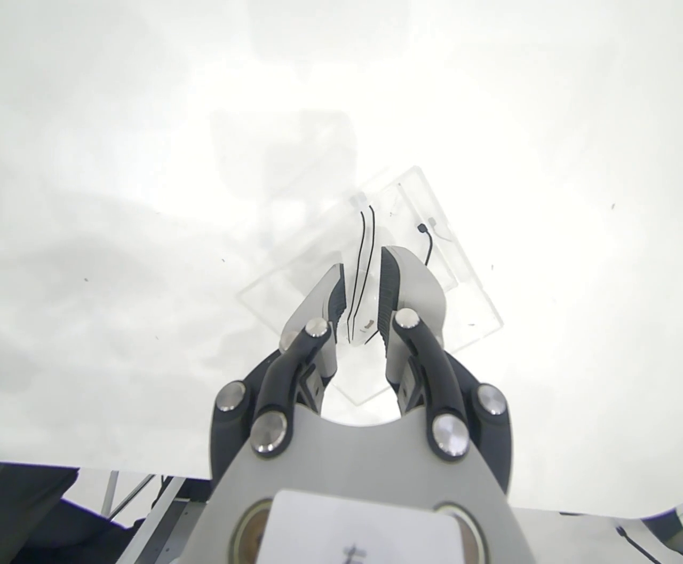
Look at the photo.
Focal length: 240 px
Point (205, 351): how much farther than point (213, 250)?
~2.7 centimetres
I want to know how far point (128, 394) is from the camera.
~17.4 centimetres
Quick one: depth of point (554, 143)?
~12.7 centimetres
